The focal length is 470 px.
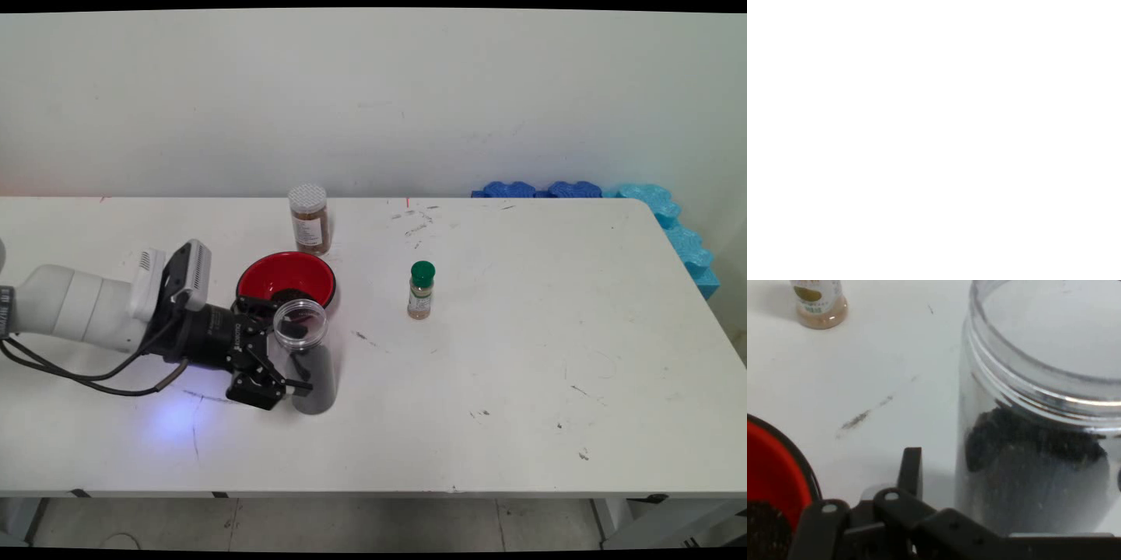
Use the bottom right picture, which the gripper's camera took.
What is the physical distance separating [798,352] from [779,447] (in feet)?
0.45

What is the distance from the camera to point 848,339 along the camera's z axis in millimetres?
352

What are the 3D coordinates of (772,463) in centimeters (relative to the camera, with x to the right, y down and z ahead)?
(-7.8, 2.1, 23.4)

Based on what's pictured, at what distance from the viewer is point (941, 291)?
1.243 ft

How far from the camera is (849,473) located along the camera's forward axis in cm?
28.9

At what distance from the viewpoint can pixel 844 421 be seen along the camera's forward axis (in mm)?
310

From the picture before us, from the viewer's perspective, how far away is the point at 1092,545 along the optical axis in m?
0.11

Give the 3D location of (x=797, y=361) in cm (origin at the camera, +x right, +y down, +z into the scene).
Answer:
(-9.8, -4.2, 34.1)

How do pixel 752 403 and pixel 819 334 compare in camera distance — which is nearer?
pixel 752 403

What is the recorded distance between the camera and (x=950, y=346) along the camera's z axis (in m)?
0.34

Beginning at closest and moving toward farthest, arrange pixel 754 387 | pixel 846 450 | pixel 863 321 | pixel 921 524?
pixel 921 524
pixel 846 450
pixel 754 387
pixel 863 321

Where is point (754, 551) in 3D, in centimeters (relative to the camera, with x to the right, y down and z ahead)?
(-8.8, 6.5, 23.8)

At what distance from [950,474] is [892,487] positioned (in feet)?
0.46

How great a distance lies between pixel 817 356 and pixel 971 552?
0.27 metres

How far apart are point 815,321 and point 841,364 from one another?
1.66 inches

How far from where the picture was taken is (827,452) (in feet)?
0.98

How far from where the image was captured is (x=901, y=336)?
352mm

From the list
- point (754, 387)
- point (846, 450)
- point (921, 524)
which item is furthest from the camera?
point (754, 387)

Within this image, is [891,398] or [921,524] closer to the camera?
[921,524]

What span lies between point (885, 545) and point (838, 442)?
17.4 cm

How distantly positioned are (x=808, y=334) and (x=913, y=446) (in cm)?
12.9

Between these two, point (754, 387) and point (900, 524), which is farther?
point (754, 387)

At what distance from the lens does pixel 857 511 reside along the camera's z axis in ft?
0.45
